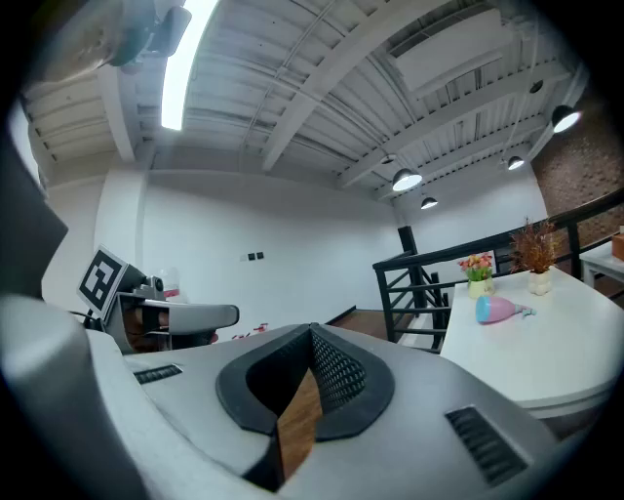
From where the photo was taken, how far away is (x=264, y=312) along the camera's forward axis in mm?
2434

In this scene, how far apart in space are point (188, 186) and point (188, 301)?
185.7 cm

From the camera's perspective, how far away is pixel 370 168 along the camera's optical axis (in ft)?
11.161

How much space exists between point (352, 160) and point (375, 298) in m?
4.187

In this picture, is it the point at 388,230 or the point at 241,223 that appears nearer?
the point at 241,223

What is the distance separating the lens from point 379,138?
278.0 cm

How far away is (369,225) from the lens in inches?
188.28

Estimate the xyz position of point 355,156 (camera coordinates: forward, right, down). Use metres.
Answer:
(3.419, 1.194, -2.399)

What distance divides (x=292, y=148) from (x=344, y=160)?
145.1cm

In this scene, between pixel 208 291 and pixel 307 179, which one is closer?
pixel 208 291

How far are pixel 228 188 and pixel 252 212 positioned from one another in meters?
0.608

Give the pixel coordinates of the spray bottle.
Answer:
[502, 311]

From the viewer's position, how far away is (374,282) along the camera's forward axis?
14.719 ft

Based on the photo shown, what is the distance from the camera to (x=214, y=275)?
2.074 meters

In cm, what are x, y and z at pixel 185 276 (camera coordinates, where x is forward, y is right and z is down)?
(181.0, -185.4, 42.5)

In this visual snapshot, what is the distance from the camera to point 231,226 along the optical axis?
233.3cm

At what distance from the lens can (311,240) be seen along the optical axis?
326.3 cm

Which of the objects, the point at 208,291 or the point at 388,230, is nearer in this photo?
the point at 208,291
